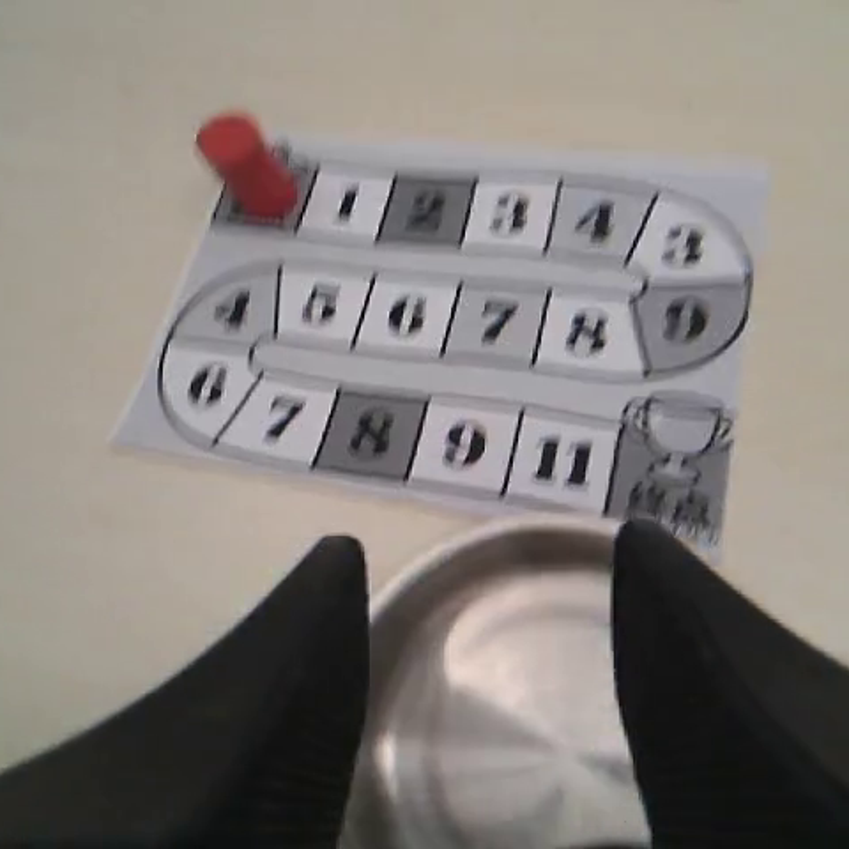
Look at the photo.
- the board at x=494, y=331 measured length: 29 cm
